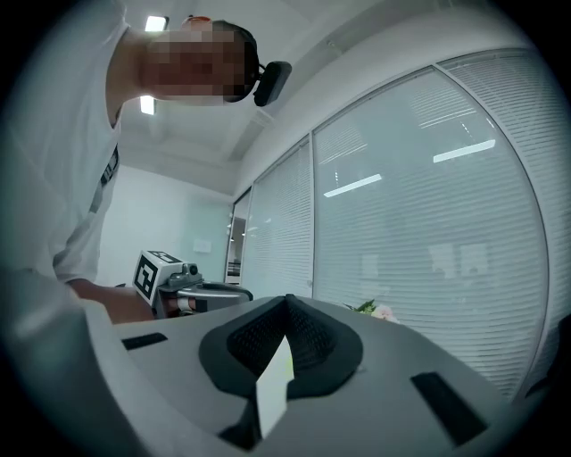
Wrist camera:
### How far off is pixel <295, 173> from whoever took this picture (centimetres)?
109.9

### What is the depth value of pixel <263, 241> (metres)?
1.268

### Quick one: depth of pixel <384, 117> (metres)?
0.534

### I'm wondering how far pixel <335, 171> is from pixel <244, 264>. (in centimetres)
134.2

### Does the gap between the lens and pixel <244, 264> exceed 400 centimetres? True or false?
False.

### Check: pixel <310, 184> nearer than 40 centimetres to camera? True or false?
False.

